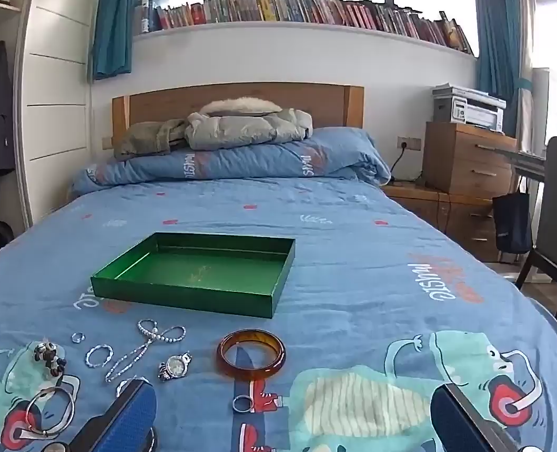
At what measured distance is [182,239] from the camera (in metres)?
0.647

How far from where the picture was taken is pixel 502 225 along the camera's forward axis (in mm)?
1536

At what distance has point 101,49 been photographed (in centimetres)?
167.4

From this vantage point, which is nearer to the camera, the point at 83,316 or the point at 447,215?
the point at 83,316

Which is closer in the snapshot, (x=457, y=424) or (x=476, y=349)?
(x=457, y=424)

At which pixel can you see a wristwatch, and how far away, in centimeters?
(174,365), 32.1 centimeters

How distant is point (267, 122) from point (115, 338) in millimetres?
1341

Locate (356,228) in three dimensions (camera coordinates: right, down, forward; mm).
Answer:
(196, 3, 806)

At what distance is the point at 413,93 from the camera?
191.2 cm

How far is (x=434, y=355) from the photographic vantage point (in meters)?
0.327

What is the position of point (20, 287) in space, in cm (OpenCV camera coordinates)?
(-53.0, 9.2, 50.0)

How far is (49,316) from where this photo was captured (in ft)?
1.328

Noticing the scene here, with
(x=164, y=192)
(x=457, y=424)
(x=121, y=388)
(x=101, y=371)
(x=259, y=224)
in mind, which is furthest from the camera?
(x=164, y=192)

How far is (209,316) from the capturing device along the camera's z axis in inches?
16.32

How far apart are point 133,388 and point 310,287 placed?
42.5 cm

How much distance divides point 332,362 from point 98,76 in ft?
7.339

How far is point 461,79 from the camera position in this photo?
186.6 cm

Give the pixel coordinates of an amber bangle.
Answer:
(251, 353)

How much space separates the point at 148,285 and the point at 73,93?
1.940m

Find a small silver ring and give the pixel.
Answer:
[242,403]
